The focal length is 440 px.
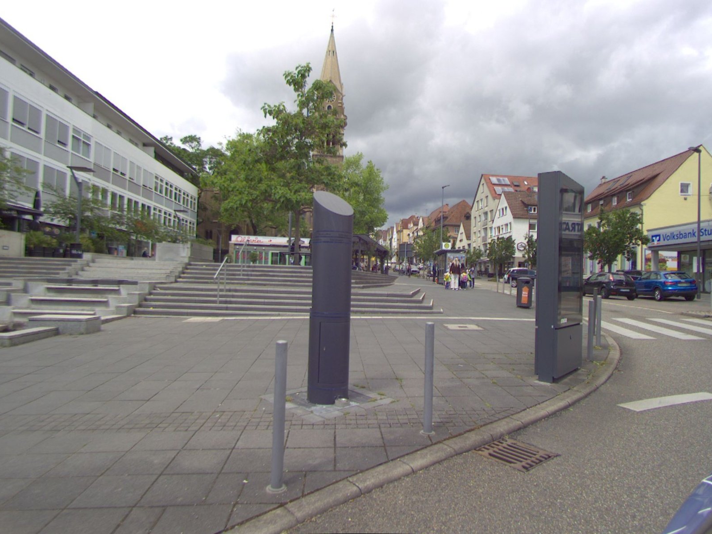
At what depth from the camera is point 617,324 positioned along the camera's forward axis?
11.7m

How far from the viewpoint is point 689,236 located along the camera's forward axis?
28.8 m

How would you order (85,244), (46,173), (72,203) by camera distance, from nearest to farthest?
(85,244) → (72,203) → (46,173)

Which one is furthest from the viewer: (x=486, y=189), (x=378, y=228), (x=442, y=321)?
(x=486, y=189)

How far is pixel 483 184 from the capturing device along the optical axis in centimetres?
7944

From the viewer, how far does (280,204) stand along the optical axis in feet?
52.8

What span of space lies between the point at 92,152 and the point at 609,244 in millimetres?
39360

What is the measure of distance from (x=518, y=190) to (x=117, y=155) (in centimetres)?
6051

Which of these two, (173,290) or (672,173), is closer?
(173,290)

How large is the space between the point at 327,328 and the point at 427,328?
2.29m

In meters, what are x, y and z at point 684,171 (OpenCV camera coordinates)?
(30.74, -8.64, 40.87)

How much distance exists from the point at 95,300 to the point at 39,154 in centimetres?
2303

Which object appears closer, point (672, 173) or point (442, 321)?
point (442, 321)

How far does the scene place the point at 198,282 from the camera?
1545 centimetres

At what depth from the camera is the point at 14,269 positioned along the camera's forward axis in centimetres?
1580

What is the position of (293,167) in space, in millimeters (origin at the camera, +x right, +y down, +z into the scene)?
(-2399, -3674, 16911)

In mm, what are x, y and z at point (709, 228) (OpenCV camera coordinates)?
(22020, -2302, 27147)

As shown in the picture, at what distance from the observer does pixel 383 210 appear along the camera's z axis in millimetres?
72510

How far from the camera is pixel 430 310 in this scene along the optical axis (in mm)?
13014

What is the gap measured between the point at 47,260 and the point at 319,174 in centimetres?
1273

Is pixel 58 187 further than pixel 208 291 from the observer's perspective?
Yes

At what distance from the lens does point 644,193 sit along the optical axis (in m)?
42.4

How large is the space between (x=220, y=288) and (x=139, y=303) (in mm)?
2266
